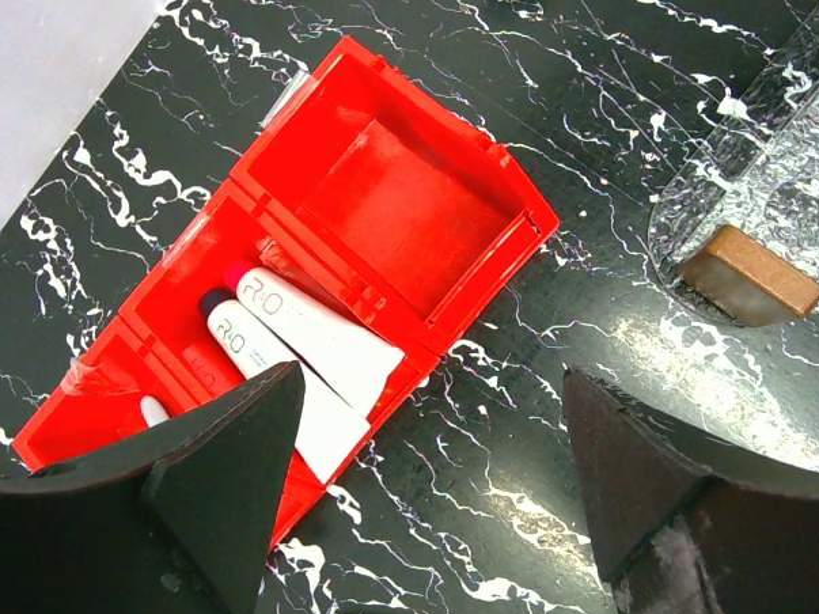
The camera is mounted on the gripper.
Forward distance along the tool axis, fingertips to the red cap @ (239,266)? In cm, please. 19.7 cm
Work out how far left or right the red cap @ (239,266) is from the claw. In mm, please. Left by 147 mm
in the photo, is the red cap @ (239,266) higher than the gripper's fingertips Yes
